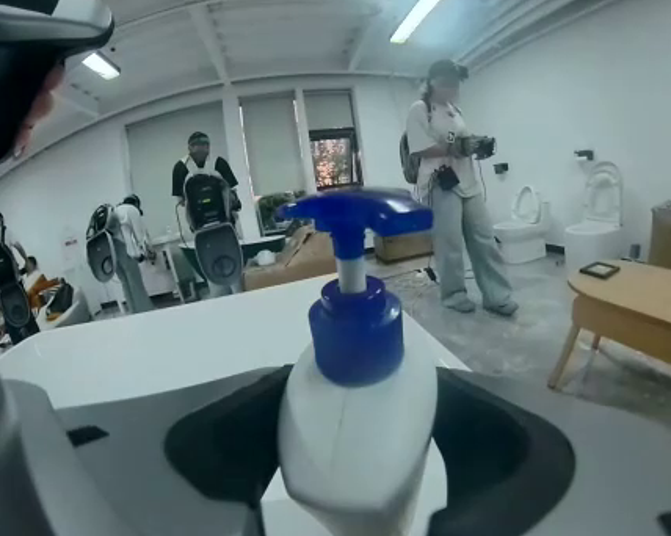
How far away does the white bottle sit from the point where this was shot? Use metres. The z-distance from the camera to the white bottle is 0.09 metres.
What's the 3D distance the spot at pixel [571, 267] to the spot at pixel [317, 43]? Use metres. The real-world distance between the spot at pixel [571, 267] and the spot at pixel [317, 43] is approximately 3.62 metres.
